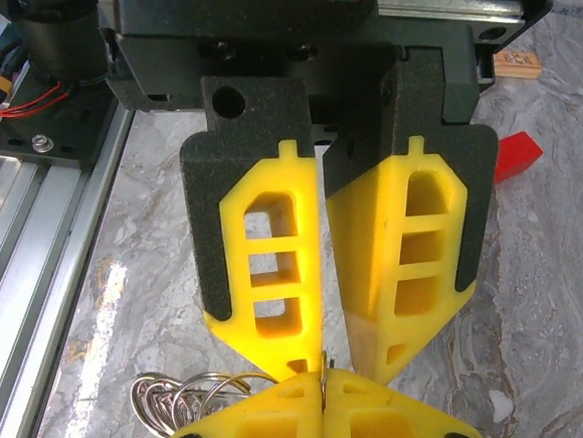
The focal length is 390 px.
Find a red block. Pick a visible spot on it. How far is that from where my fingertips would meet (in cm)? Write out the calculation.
Where the fingertips would meet: at (323, 390), depth: about 9.3 cm
Red block: at (520, 151), depth: about 35.9 cm
Ahead = object depth - fingertip depth = 35.9 - 9.3 = 26.6 cm
Right of the fingertips: about 18.4 cm
Down from the fingertips: about -11.9 cm
Straight-line distance = sqrt(ahead^2 + right^2 + down^2) = sqrt(26.6^2 + 18.4^2 + (-11.9)^2) = 34.5 cm
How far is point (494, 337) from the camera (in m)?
0.30
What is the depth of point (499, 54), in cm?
45.6
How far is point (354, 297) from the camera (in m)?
0.11
